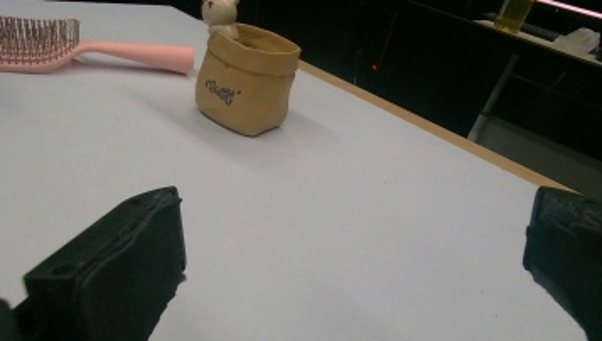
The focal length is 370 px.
The distance from the surface at (x=258, y=2) to the surface at (x=118, y=218) is 157.9 cm.
The depth of the surface at (x=289, y=166) is 30.2 cm.
The segment joining the surface at (x=250, y=323) and the surface at (x=324, y=324) has a length of 3.7 cm.
Out of the surface at (x=258, y=2) and the surface at (x=420, y=102), the one further from the camera is the surface at (x=420, y=102).
From the viewpoint of this photo, the surface at (x=250, y=323) is 17.5 cm away.
In this image, the surface at (x=236, y=193) is behind the surface at (x=118, y=218) by roughly 18.4 cm.
